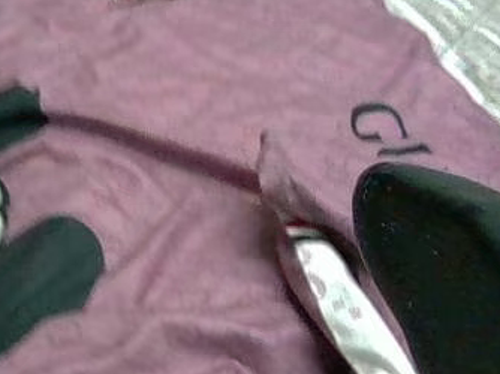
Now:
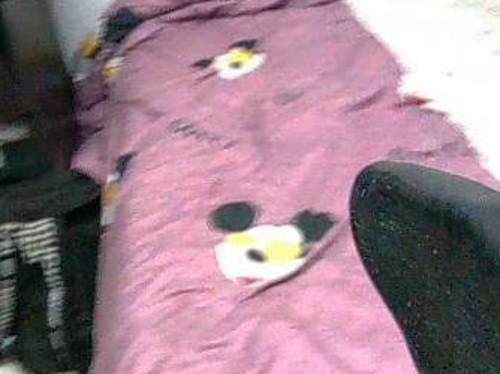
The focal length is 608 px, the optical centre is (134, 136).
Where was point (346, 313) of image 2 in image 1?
[212, 25]
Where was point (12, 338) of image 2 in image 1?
out of view
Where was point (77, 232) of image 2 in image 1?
out of view
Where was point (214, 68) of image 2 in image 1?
out of view
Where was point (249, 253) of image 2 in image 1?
out of view
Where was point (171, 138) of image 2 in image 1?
out of view
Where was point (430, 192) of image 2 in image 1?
on the gripper
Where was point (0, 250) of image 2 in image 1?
out of view
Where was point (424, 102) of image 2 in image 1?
out of view
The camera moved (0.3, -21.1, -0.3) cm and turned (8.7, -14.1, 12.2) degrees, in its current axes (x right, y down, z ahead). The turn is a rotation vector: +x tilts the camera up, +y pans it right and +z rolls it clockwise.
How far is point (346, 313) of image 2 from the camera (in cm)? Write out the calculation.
Same point in image 1: (212, 25)
Lens distortion: small
Without the rotation = (212, 25) rotated by (-8.7, 14.1, -12.2) degrees = (351, 84)
Shift in y = 84 - 313 = -229 px
Pixels from centre = 84 - 136 = -52 px
Depth = (focal length · move down - pixels from centre · move ahead) / shift = (608 · (-21.1) - (-52) · (-0.3)) / (-229) = (-12828.8 - 15.6) / (-229) = -12844.4 / (-229) = 56.1 cm
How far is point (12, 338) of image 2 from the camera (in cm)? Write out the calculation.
Same point in image 1: out of view, so can't triangulate
Estimated depth ≈ 108.4 cm
